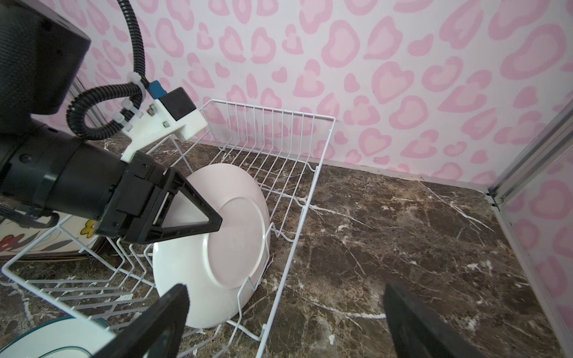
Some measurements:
Input: Vertical misalignment, gripper frame, to the round white plate @ [66, 338]: how much and which way, in m? No need to be exact. Digits only. Use signs: + is up.
Output: -0.22
Input: How far do I shift left or right to line up with the round white plate @ [66, 338], in m? No need to be exact. Digits only. Use signs: + is right.
Output: -0.30
Input: What forward distance along the approach axis separates the fingertips from the round white plate @ [66, 338], in m? No need to be exact. Digits only.
Output: 0.09
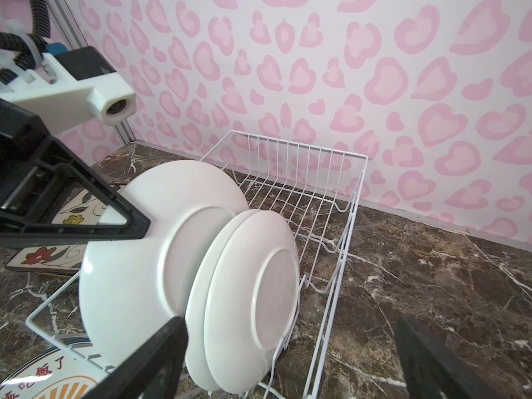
Input: How far do I shift left or right to line up with the round white plate @ [137, 275], in m? No need to be exact. Digits only. Positive means right.
Output: -0.12
Input: What forward distance along the approach axis separates the fingertips from the round white plate @ [137, 275], in m? No need to be exact. Digits only.
Output: 0.07
